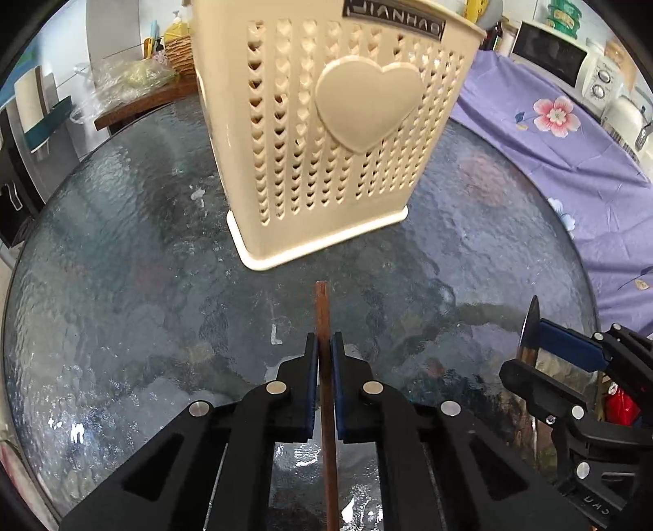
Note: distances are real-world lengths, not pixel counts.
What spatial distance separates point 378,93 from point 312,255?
0.357 ft

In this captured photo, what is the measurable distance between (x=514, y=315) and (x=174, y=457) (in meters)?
0.222

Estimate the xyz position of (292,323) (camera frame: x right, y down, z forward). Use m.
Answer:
(-0.019, 0.028, 0.140)

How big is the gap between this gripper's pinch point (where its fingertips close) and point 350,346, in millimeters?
16

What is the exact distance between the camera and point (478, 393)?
123 mm

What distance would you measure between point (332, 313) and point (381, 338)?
0.032 meters

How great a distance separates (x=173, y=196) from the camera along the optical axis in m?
0.191

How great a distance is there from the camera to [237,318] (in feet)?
0.454

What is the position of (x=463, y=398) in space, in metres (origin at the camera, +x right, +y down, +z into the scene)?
(0.083, 0.075, 0.122)

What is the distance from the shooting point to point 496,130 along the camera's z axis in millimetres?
484

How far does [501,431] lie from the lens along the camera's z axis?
0.108 metres

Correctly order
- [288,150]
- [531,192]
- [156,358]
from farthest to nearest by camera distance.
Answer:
[531,192], [156,358], [288,150]

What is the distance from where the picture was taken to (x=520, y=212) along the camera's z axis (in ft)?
0.772

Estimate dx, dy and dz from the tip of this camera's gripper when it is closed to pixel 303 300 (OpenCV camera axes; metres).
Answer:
(-0.013, -0.019, 0.018)

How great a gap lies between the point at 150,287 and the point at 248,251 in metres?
0.076

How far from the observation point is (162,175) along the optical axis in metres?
0.207

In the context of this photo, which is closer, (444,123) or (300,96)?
(300,96)

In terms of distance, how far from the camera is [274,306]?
145 mm

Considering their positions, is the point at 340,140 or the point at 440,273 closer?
the point at 340,140

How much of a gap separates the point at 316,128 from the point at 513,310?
0.191 meters

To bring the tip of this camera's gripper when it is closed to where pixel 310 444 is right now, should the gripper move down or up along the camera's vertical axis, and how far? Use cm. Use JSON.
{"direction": "down", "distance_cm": 5.1}

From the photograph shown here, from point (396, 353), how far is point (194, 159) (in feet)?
0.871

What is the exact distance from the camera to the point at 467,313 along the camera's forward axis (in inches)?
6.07

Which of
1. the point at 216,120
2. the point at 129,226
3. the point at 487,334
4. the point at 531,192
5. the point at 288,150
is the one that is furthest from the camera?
the point at 531,192

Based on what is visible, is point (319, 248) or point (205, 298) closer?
point (205, 298)

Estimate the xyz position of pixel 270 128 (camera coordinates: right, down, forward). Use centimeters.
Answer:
(-2.1, -5.5, 8.1)

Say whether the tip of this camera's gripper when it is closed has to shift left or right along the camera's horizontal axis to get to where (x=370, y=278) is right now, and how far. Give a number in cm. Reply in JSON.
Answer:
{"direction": "right", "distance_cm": 2.9}
